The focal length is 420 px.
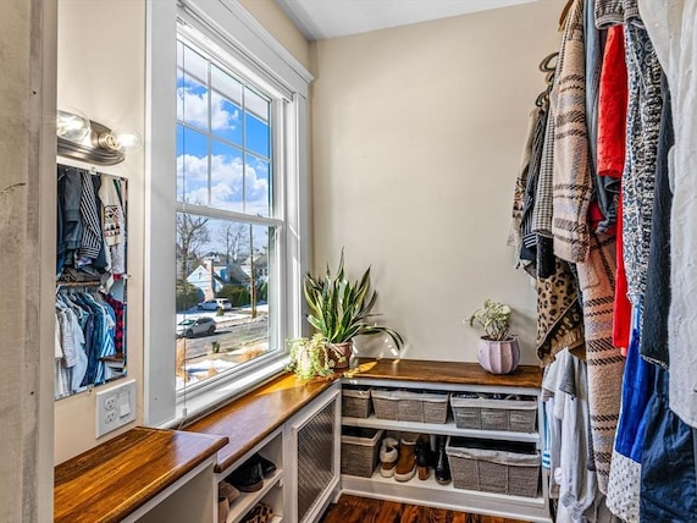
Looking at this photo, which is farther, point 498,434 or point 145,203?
point 498,434

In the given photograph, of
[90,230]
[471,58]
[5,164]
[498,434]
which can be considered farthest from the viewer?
[471,58]

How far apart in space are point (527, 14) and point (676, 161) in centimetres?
236

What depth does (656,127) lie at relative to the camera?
71 cm

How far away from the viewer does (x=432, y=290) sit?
2.56 metres

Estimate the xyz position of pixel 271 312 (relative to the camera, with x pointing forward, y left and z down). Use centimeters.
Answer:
(249, 46, 30)

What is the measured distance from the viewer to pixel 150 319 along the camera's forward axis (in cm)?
149

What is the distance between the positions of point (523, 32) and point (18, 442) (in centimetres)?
286

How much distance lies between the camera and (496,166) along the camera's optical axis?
96.6 inches

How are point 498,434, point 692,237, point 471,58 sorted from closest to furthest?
point 692,237, point 498,434, point 471,58

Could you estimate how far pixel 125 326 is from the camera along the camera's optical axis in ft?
4.58

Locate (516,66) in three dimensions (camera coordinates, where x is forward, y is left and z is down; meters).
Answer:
(2.43, -0.98, -1.13)

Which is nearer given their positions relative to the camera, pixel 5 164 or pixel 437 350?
pixel 5 164

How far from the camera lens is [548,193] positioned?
3.88 ft

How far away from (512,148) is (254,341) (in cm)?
183

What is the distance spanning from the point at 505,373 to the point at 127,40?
222 centimetres

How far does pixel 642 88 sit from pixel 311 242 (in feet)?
7.23

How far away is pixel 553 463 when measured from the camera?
173cm

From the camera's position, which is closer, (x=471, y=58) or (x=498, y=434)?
(x=498, y=434)

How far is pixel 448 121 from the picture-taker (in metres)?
2.54

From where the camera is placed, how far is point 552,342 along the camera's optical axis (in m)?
1.29

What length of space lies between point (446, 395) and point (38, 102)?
7.19 feet

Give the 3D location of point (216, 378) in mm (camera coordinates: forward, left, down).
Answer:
(1955, 614, 543)
